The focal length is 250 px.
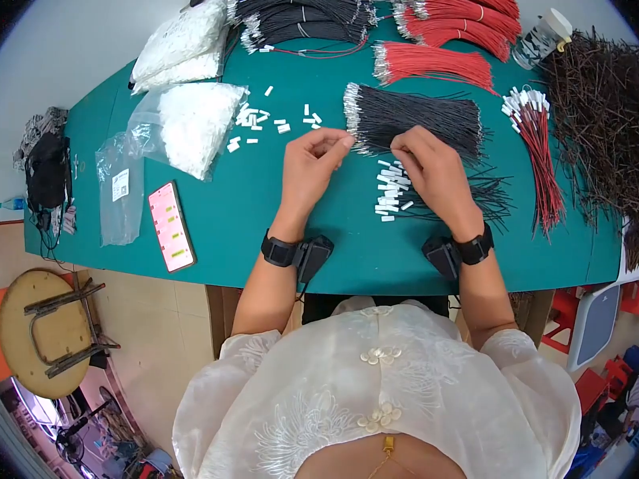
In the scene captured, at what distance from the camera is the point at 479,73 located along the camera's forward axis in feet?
0.963

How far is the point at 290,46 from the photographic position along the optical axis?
34.8 cm

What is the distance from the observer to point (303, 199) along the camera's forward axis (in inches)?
11.35

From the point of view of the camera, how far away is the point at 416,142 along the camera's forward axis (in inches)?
9.61

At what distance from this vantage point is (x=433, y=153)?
0.237 m

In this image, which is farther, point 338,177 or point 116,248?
point 116,248

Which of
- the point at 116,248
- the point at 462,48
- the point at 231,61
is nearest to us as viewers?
the point at 462,48

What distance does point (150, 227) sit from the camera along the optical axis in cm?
40.1

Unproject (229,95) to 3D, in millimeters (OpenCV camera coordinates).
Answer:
(-156, -250, 353)

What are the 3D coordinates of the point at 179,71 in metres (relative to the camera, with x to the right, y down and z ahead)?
(-0.280, -0.337, 0.346)

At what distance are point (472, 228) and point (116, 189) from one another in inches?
26.69

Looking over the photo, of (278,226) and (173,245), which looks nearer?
(278,226)

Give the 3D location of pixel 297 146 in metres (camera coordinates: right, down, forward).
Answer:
(-0.026, -0.112, 0.280)

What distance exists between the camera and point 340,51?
33.7 cm

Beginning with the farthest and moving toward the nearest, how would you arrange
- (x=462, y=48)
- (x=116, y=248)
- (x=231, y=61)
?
(x=116, y=248), (x=231, y=61), (x=462, y=48)

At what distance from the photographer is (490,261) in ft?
0.876

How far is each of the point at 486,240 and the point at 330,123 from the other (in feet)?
0.933

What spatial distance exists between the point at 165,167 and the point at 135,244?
171 mm

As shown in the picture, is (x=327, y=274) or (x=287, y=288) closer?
(x=287, y=288)

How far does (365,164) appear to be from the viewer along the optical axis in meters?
0.352

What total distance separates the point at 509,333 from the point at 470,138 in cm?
29.8

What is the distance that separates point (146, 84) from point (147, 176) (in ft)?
0.702

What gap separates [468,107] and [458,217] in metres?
0.203
